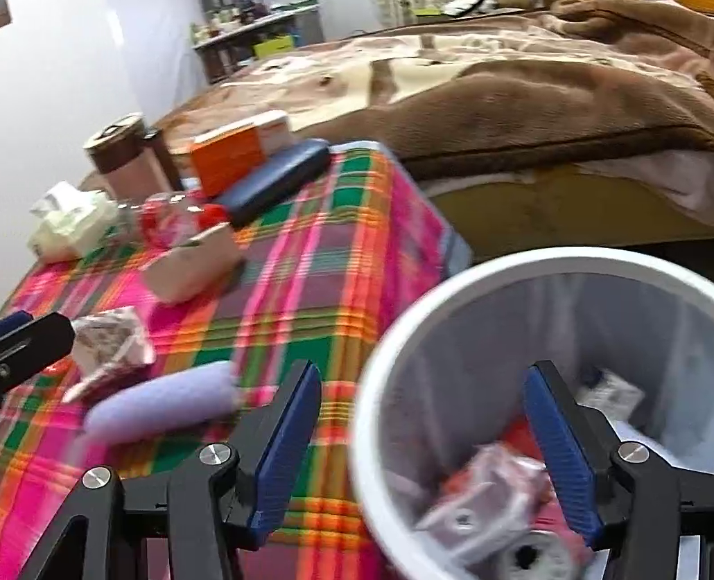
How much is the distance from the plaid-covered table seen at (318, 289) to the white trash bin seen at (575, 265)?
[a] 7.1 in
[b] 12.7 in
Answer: a
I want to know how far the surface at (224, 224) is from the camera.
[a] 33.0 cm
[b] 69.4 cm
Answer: a
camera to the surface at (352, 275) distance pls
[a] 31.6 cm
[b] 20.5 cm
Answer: a
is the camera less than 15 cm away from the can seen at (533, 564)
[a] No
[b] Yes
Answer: a
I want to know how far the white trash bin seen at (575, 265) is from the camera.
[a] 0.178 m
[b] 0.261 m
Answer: b
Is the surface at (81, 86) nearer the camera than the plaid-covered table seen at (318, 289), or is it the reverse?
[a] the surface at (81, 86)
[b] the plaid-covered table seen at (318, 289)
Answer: b
